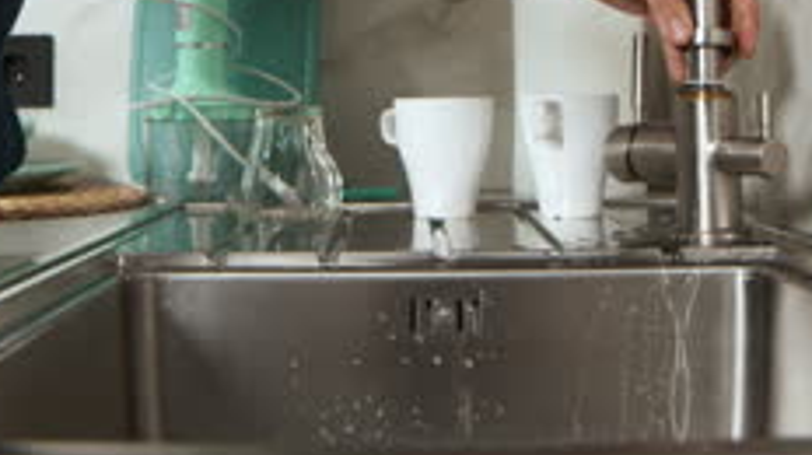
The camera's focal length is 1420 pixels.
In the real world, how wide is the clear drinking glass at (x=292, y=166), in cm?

7.6 cm.

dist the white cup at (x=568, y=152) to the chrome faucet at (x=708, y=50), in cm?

20.2 cm.

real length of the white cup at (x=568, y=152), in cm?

9.9 cm.

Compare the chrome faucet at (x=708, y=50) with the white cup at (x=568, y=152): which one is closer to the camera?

The chrome faucet.

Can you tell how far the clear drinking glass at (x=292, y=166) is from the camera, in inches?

47.8 in.

